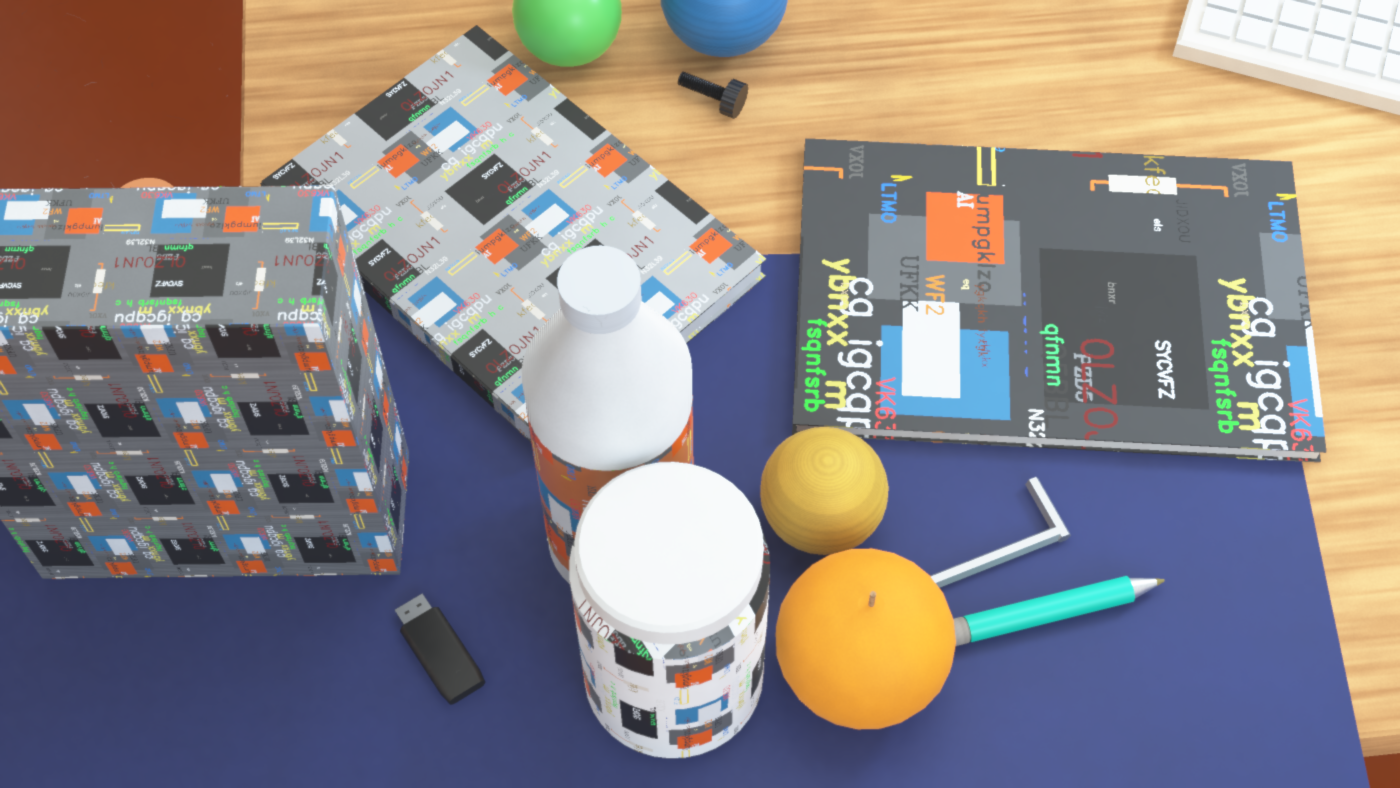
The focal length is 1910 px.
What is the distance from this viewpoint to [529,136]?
3.170 feet

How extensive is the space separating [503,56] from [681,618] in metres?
0.399

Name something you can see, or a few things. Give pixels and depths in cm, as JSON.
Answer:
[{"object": "hex key", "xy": [1013, 548], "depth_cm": 85.9}, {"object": "box", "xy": [193, 386], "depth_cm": 71.6}]

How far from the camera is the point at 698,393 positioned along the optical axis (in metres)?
0.908

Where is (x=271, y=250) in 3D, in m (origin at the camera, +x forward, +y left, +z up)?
(0.696, 0.156, 0.052)

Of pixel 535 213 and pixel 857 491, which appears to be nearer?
pixel 857 491

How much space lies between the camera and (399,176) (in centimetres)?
95.4

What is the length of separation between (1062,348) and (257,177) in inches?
16.23

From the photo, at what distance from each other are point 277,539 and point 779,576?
0.727ft

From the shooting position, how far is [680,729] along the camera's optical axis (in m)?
0.781

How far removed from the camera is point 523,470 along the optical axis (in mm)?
887

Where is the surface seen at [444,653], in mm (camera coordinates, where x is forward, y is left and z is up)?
(833, 111, -113)

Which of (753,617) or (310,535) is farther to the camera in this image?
(310,535)

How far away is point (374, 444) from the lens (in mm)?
795

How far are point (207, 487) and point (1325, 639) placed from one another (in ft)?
1.596

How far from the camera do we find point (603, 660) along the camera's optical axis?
2.439 feet

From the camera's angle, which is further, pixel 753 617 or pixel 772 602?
pixel 772 602

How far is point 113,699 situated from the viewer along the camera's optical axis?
2.725 feet
